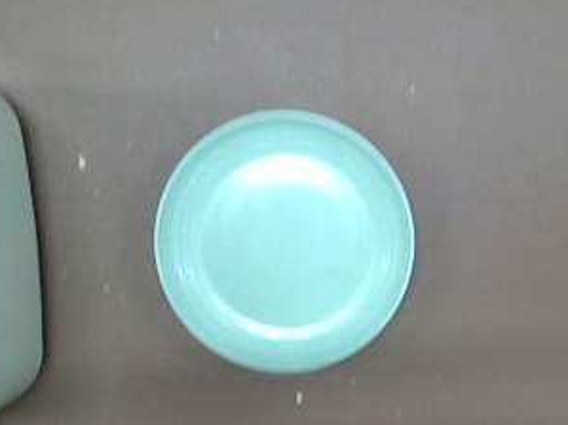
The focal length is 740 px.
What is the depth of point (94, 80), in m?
0.564
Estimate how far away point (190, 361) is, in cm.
59.9
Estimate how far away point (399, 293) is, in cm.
57.5
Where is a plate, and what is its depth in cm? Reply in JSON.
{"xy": [284, 228], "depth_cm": 57.9}
